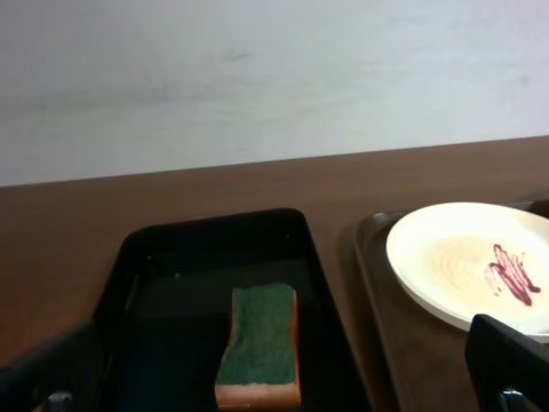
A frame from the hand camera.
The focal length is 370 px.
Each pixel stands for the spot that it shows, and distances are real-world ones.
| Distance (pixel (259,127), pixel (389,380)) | 17 inches. |
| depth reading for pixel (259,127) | 24 inches. |
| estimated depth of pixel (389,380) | 10 inches. |
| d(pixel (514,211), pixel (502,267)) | 3 inches. |
